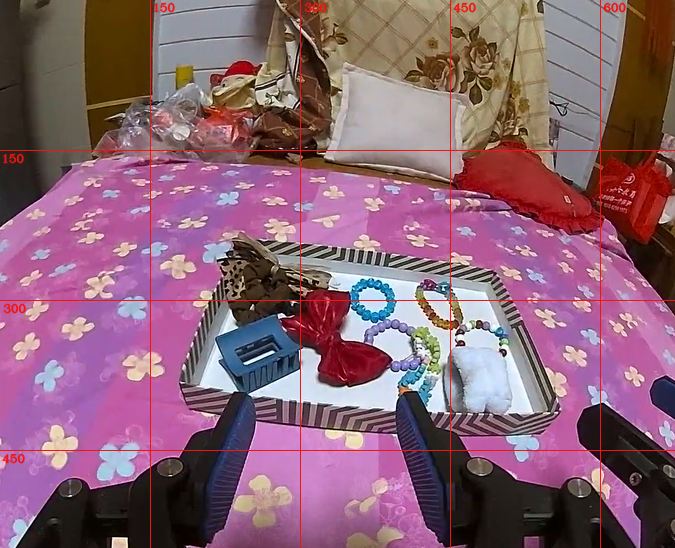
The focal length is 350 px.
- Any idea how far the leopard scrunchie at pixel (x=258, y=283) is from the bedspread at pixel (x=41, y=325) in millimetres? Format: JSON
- {"value_mm": 278}
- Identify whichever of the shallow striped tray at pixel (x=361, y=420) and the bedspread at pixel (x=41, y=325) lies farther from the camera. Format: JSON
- {"value": "bedspread"}
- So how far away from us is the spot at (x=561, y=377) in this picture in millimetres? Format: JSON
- {"value_mm": 338}
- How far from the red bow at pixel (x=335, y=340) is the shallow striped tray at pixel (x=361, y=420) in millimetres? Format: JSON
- {"value_mm": 90}
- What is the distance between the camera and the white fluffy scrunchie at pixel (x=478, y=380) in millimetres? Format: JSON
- {"value_mm": 257}
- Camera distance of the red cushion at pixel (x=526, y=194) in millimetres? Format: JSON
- {"value_mm": 786}
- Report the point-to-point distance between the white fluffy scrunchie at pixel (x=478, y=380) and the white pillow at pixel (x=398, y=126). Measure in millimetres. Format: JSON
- {"value_mm": 889}
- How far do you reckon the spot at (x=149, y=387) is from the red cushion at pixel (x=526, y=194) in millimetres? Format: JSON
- {"value_mm": 884}
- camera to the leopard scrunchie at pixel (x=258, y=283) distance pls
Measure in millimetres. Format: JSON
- {"value_mm": 360}
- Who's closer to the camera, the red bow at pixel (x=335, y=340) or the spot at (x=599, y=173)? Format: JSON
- {"value": "red bow at pixel (x=335, y=340)"}
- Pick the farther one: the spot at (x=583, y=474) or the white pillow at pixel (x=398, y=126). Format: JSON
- {"value": "white pillow at pixel (x=398, y=126)"}
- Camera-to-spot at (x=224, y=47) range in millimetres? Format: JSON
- {"value_mm": 1013}
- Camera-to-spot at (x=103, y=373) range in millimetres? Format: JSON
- {"value_mm": 274}
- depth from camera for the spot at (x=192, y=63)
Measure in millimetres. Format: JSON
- {"value_mm": 1038}
